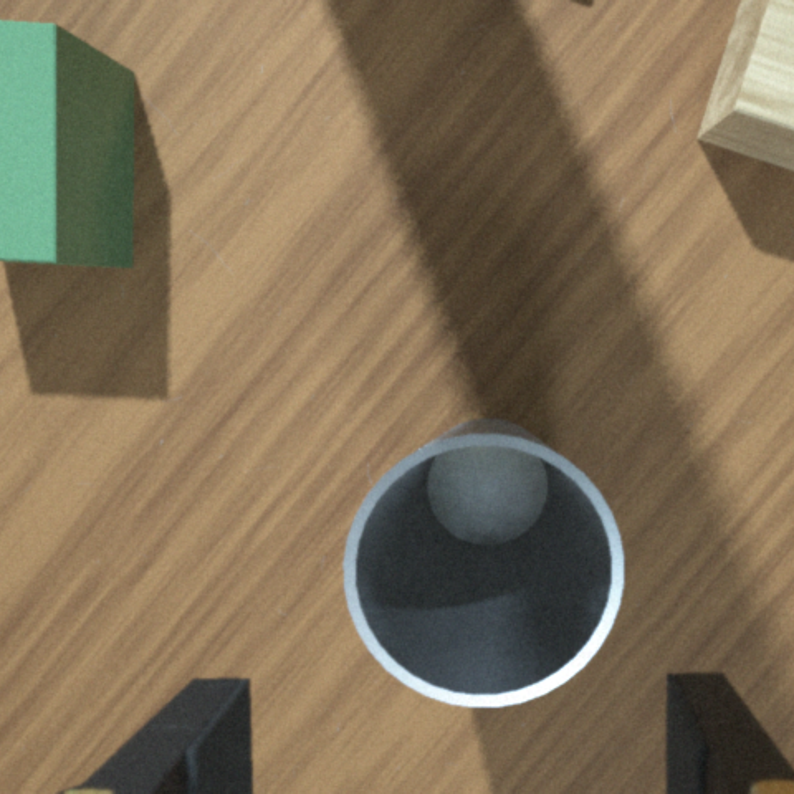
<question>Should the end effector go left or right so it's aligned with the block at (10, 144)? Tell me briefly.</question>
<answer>From what I can see, left.</answer>
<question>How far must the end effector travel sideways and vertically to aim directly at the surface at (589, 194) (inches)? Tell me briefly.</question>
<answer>You'd go 1.4 inches to the right and 4.6 inches up.</answer>
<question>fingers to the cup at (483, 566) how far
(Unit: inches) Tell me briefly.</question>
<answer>roughly 7.0 inches</answer>
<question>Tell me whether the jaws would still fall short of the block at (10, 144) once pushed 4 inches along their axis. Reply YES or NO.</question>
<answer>YES</answer>
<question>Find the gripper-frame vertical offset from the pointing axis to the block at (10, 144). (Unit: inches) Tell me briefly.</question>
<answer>4.8 inches up in the tool frame.</answer>
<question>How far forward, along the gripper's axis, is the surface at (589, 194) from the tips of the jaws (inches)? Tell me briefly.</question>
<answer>7.8 inches ahead.</answer>
